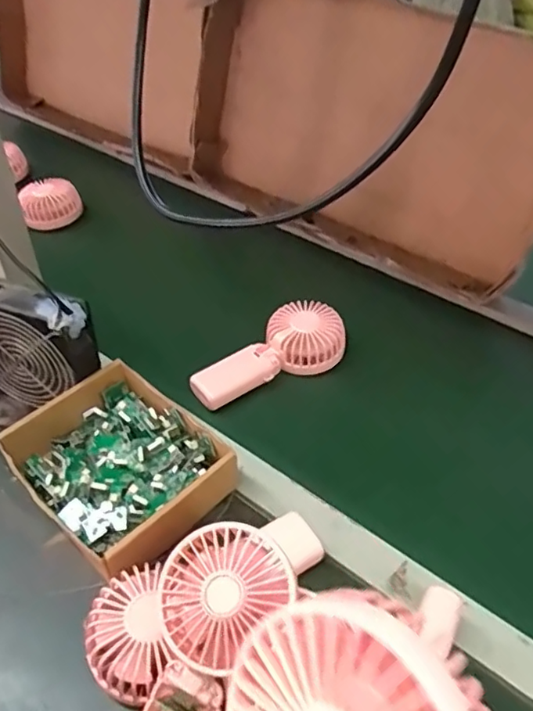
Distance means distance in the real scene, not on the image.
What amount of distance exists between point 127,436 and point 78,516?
8.9 cm

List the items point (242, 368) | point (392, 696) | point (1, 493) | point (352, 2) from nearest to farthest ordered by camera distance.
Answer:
point (392, 696) → point (1, 493) → point (242, 368) → point (352, 2)

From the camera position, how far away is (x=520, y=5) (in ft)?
7.548

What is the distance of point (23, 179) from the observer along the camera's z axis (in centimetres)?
90.8

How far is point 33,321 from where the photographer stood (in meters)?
0.493

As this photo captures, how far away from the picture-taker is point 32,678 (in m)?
0.404

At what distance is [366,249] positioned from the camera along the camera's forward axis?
801 mm

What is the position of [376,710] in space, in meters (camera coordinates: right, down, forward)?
(0.038, 0.122, 0.196)

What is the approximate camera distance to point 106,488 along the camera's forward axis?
0.476 meters

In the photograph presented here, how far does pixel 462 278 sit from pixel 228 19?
0.476 m

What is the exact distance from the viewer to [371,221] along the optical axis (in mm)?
859

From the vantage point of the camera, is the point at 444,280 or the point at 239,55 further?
the point at 239,55

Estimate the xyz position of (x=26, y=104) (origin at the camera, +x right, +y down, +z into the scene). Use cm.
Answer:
(-47.1, -49.3, 112.7)

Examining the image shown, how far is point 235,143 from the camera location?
2.962 feet

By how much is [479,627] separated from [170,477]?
27.0 centimetres

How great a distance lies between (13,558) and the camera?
0.466 m

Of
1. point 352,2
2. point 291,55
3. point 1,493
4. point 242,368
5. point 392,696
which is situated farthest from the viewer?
point 291,55

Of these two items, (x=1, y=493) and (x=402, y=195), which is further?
(x=402, y=195)

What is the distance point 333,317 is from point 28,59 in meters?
0.976

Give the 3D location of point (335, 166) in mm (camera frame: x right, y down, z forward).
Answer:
(105, -287, 870)

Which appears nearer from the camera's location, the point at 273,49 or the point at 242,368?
the point at 242,368

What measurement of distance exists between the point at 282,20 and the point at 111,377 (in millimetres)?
540
